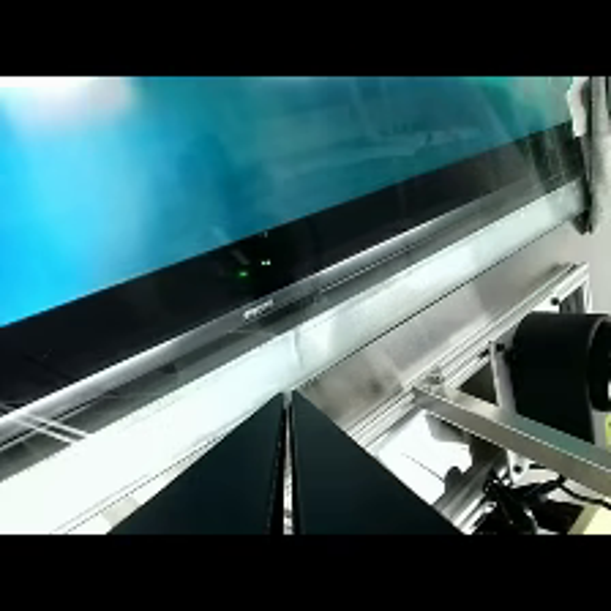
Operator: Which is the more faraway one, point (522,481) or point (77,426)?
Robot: Point (522,481)
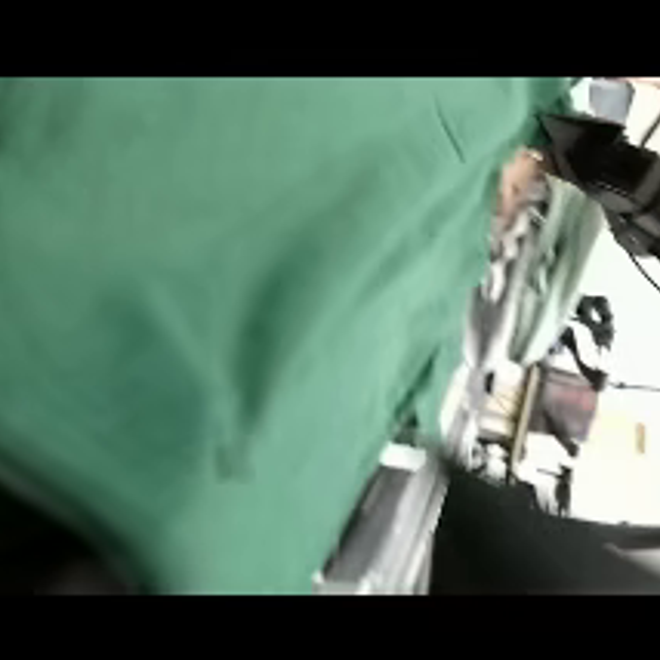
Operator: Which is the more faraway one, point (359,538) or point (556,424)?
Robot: Point (556,424)
